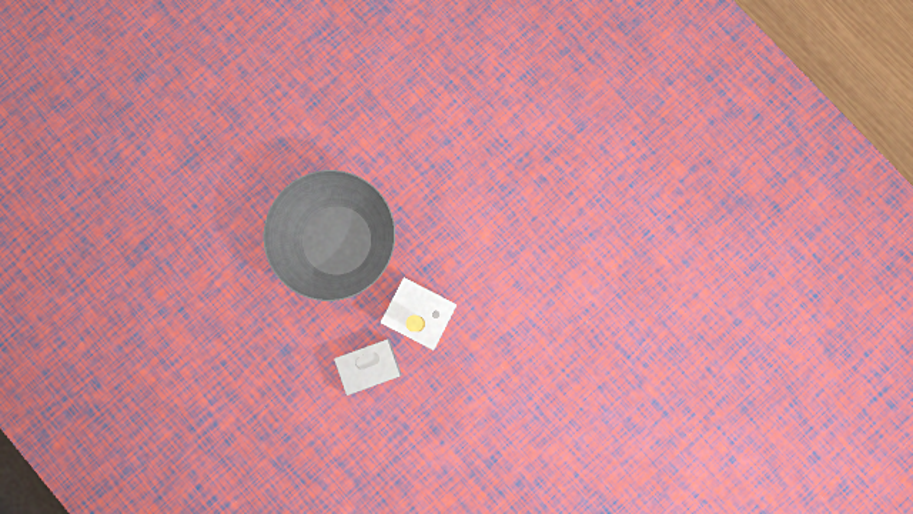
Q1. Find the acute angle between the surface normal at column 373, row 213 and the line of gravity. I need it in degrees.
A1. about 53 degrees

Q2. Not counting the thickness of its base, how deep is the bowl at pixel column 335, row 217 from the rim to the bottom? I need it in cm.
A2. about 5.1 cm

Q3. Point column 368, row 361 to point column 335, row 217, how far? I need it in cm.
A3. about 18.3 cm

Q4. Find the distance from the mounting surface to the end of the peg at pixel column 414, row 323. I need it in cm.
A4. about 6.3 cm

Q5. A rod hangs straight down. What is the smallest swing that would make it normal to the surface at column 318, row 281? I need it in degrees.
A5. about 53 degrees

